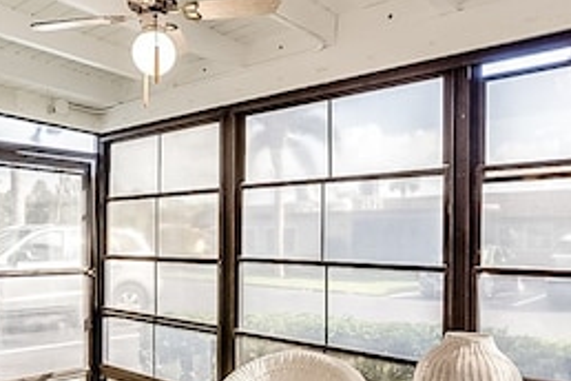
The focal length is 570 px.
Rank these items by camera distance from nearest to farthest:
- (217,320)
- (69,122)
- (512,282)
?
1. (512,282)
2. (217,320)
3. (69,122)

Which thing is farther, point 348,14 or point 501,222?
point 348,14

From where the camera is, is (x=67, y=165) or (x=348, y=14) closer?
(x=348, y=14)

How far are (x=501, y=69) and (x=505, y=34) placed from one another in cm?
15

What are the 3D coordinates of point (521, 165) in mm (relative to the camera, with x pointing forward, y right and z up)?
(2532, 981, 93)

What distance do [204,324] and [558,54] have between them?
247 centimetres

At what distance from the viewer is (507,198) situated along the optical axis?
2.56 metres

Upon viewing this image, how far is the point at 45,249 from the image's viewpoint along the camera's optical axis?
413 cm

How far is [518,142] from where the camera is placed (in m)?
2.56

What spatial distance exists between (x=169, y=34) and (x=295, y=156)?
4.23 feet

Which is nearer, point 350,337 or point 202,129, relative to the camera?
point 350,337

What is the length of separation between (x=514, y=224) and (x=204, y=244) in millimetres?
1962

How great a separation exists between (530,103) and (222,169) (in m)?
1.80

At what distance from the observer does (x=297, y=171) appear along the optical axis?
10.8 ft

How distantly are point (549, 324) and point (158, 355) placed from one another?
8.58ft

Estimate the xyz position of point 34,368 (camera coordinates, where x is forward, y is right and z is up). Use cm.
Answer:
(397, -188, -133)

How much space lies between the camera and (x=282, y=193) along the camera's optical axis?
3.34m

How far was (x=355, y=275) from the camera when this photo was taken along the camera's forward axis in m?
2.98

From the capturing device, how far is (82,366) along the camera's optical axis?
430cm

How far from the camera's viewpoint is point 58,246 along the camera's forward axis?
4230 millimetres

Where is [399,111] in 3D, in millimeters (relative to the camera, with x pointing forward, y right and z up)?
(2934, 546, 374)

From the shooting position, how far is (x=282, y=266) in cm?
329

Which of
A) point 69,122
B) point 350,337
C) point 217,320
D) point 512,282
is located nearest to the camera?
point 512,282
